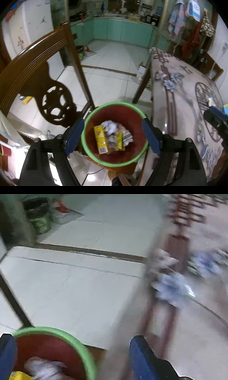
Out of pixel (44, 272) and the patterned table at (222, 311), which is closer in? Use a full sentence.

Of pixel (44, 272) and the patterned table at (222, 311), the lower depth value goes to the patterned table at (222, 311).

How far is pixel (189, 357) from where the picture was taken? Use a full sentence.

Relative to the camera, pixel (189, 357) sits at a depth of 25.9 centimeters.

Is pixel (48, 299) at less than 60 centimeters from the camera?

No

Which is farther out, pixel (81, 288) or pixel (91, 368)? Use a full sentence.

Comparing how far pixel (81, 288) and pixel (91, 368) are from the camera, the farther is pixel (81, 288).

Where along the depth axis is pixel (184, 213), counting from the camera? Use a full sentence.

The estimated depth of pixel (184, 213) from the camera is 48.1 centimeters.

